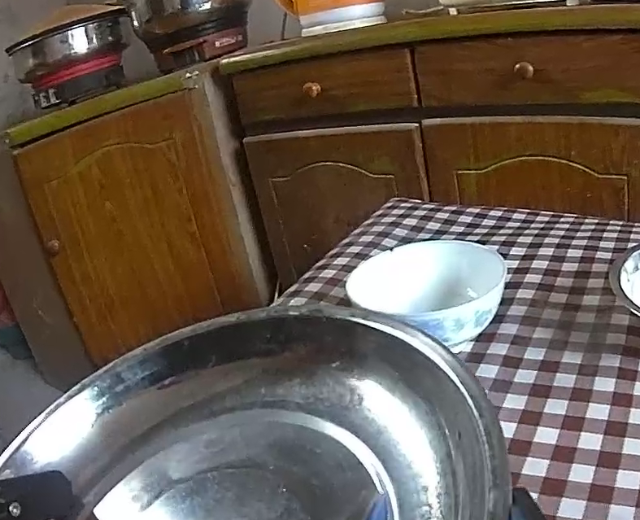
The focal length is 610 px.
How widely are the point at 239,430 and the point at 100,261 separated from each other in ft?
3.444

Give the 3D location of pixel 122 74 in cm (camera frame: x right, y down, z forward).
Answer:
(-49.9, -46.5, 140.0)

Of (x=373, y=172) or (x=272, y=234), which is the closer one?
(x=373, y=172)

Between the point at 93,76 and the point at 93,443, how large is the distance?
1304 millimetres

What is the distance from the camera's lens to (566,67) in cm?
74.9

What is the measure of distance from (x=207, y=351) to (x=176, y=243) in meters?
0.987

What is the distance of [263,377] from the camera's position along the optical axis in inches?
8.62

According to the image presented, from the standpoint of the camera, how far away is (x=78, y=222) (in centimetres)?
113.6

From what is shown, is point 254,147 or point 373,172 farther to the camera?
point 254,147

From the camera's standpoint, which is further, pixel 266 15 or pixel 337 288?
pixel 266 15

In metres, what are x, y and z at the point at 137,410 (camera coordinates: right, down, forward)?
(-0.073, 0.056, 0.225)

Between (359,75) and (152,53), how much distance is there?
59.2 cm

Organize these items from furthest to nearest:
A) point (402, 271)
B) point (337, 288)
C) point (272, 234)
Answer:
point (272, 234) → point (337, 288) → point (402, 271)

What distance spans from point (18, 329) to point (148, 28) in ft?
3.253

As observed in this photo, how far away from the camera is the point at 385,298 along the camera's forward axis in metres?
0.511

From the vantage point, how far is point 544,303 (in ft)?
1.695

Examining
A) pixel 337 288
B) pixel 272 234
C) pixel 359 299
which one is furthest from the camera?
pixel 272 234

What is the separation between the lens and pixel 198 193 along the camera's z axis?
115.7 cm

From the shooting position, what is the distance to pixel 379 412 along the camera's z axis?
0.185 meters

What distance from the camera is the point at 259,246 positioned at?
125.0cm

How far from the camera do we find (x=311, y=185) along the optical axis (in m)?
1.085

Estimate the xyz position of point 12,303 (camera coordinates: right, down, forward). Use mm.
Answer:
(-833, 82, 1476)

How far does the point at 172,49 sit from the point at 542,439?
1.151 m
